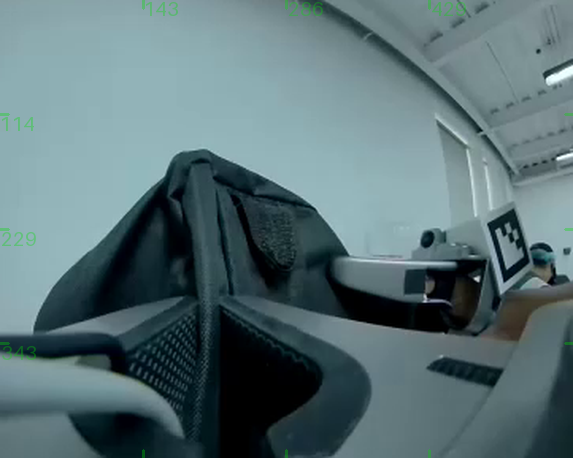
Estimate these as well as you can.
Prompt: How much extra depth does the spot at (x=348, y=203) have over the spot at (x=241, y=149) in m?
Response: 0.35 meters

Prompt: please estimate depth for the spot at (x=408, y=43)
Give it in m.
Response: 1.62 meters

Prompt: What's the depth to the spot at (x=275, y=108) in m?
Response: 1.00 meters

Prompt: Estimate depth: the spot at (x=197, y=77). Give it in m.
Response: 0.78 meters

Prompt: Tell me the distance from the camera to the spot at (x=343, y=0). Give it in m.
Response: 1.22 meters

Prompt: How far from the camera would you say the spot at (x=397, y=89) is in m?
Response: 1.77 meters

